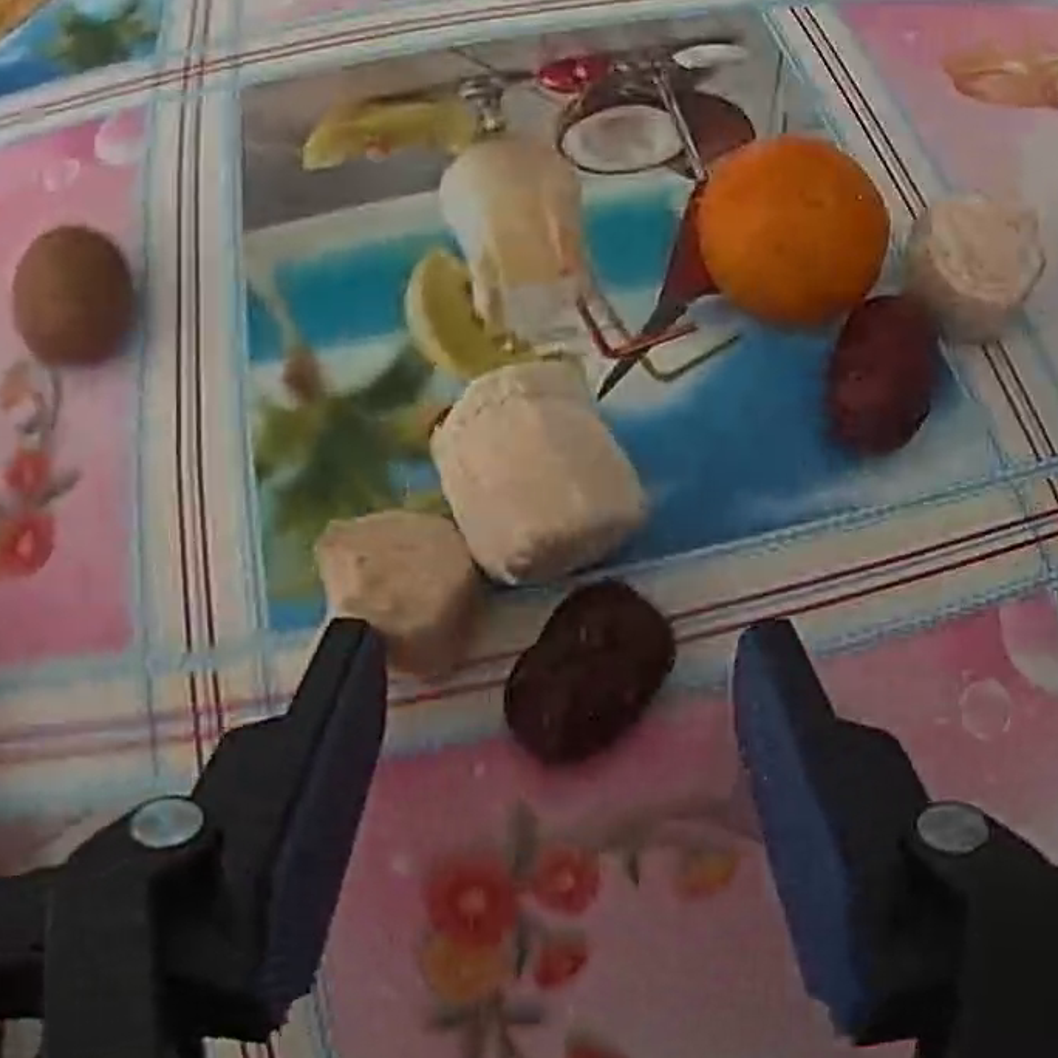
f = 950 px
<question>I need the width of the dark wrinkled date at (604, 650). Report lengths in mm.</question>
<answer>Probably around 17 mm.</answer>
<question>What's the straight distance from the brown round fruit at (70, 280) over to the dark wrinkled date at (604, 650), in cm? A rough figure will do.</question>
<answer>That's roughly 11 cm.</answer>
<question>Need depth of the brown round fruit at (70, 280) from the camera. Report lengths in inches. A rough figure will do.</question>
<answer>6 in from the camera.</answer>
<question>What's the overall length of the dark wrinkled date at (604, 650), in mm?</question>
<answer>I'd say 26 mm.</answer>
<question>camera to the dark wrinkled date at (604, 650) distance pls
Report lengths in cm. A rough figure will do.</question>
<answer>The dark wrinkled date at (604, 650) sits about 12 cm away.</answer>
